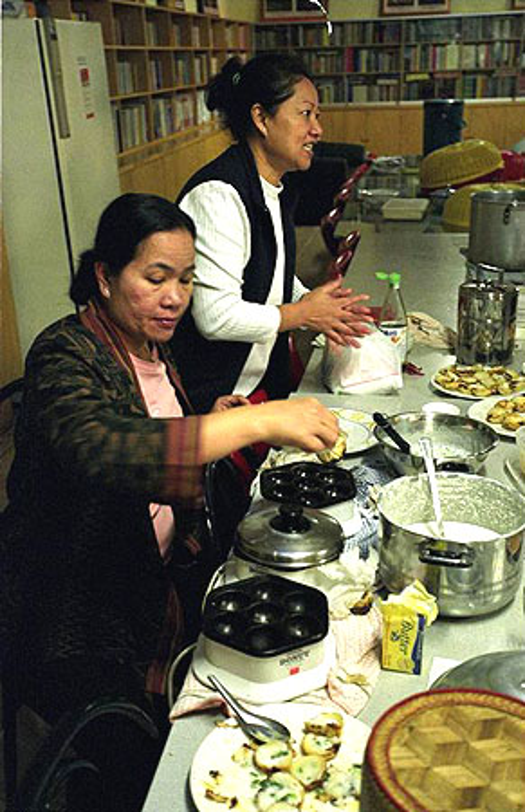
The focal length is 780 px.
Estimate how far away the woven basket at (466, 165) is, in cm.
337.3
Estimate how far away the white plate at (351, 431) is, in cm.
165.9
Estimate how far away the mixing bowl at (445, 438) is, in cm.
152.1
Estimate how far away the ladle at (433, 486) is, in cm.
120.7
